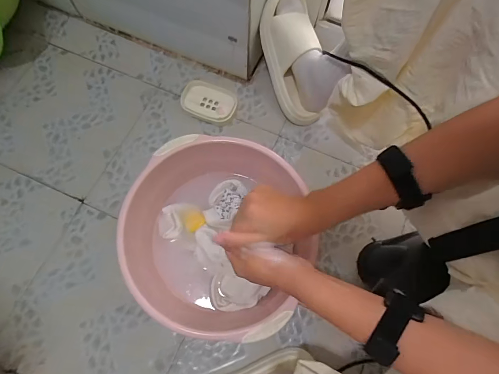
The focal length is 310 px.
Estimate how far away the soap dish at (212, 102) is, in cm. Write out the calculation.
Edge pixels: (181, 93), (235, 112)
True size ≈ 12.5 cm
Apparent size = √((235 − 181)² + (112 − 93)²) = 57 px
Depth = focal length × true size ÷ apparent size = 310 × 12.5 ÷ 57 = 68.0 cm
